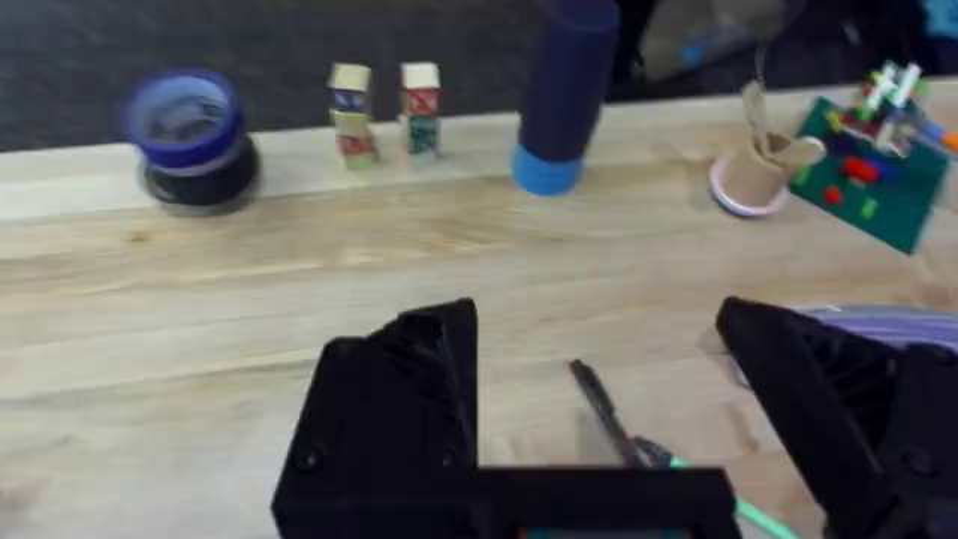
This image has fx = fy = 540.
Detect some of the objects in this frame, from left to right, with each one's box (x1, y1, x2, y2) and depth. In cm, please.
colorful toy brick: [329, 63, 376, 171]; 48.3 cm
wooden letter block: [329, 63, 371, 114]; 48.3 cm
colorful toy brick: [400, 63, 440, 156]; 51.9 cm
wooden letter block: [407, 115, 439, 154]; 53.2 cm
dark blue bottle: [512, 0, 620, 196]; 44.7 cm
black pen: [569, 359, 647, 467]; 48.4 cm
wooden spoon: [742, 81, 771, 159]; 52.0 cm
wooden spoon: [768, 136, 826, 168]; 48.1 cm
colorful toy brick: [841, 157, 879, 184]; 58.6 cm

